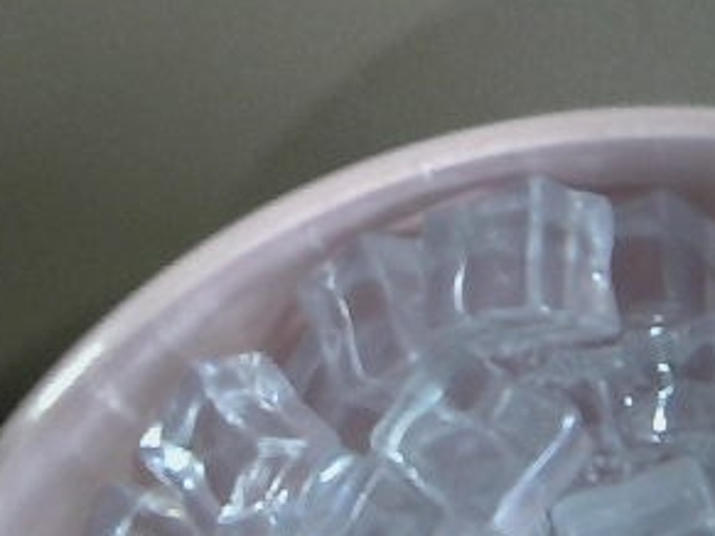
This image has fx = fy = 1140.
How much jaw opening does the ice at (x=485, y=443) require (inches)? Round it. Looks like 1 inch.
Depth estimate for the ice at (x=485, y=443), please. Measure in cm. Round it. I'd estimate 17 centimeters.
